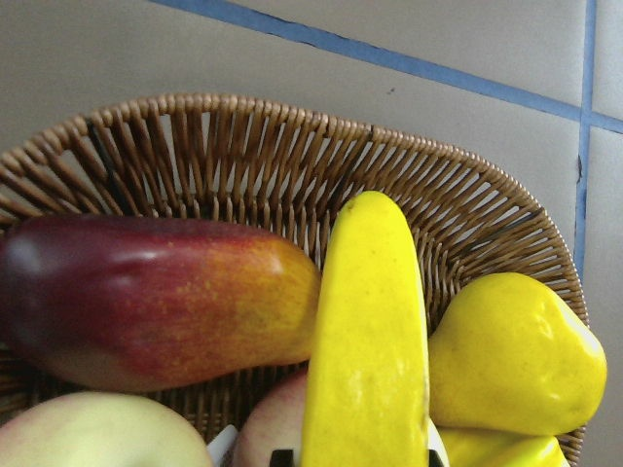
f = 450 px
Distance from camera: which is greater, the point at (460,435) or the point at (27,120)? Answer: Between the point at (460,435) and the point at (27,120), the object deeper in the scene is the point at (460,435).
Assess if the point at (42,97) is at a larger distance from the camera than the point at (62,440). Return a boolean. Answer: True
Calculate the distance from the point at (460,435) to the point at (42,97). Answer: The direct distance between the point at (460,435) and the point at (42,97) works out to 23.6 centimeters.
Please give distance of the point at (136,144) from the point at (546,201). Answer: The actual distance between the point at (136,144) and the point at (546,201) is close to 25.4 centimeters.
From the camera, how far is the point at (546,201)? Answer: The depth of the point at (546,201) is 29.5 centimeters.
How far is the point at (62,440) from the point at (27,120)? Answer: The actual distance between the point at (62,440) and the point at (27,120) is close to 12.6 centimeters.
